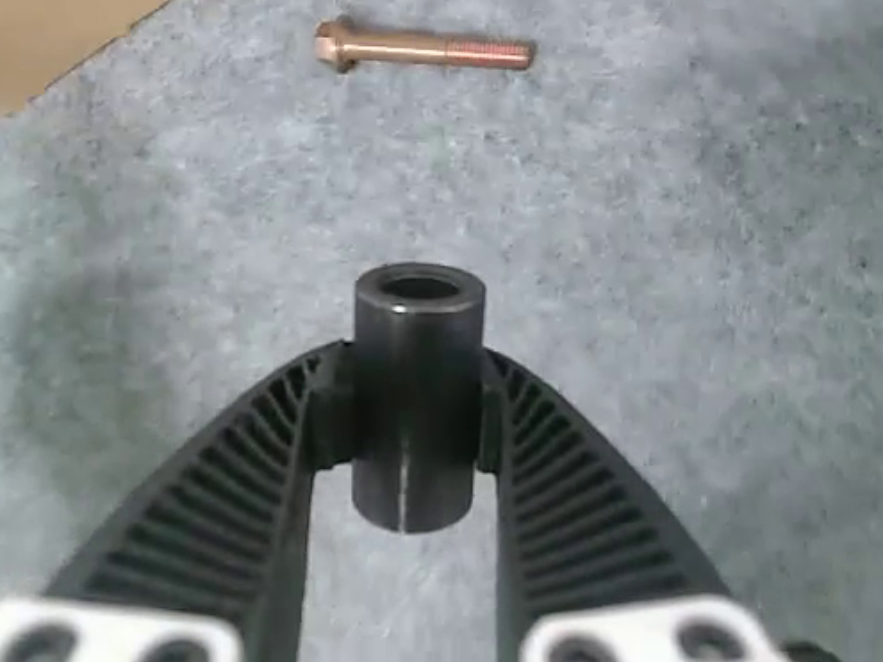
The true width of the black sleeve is 0.7 in.
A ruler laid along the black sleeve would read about 1.6 in.
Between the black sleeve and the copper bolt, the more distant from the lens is the copper bolt.
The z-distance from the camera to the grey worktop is 10.2 in.
